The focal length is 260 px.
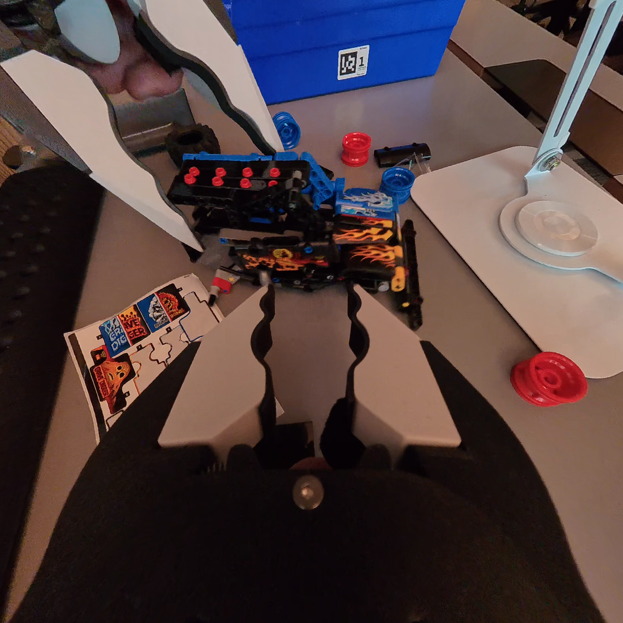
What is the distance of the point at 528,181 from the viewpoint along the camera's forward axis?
0.254 metres

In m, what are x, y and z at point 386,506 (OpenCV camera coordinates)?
(0.014, 0.035, 0.047)

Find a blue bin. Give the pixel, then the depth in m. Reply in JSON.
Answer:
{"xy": [337, 40], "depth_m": 0.312}

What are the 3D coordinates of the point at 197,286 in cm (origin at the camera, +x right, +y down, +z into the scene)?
(-9.7, -2.1, 22.2)

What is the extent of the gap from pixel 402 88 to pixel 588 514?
1.565 feet

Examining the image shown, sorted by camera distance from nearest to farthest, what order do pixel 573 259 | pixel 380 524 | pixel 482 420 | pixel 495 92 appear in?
pixel 380 524
pixel 482 420
pixel 573 259
pixel 495 92

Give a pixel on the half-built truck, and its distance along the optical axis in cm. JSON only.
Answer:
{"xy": [296, 222], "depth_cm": 15.1}

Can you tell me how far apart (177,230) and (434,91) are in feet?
1.341

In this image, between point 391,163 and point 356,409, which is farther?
point 391,163

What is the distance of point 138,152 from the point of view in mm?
319

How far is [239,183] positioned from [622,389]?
27.3cm

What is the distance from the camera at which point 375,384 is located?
7.6cm

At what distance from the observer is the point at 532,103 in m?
0.333

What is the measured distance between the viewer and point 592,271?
210mm

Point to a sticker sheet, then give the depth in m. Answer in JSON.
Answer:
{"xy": [134, 340], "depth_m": 0.202}

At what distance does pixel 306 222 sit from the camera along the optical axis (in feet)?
0.492

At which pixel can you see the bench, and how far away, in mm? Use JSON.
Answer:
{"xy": [438, 111], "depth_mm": 333}

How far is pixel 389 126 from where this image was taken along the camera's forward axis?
1.060ft

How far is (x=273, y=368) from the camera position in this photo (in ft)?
0.616

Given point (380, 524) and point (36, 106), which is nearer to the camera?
point (380, 524)

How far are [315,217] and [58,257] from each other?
0.751ft
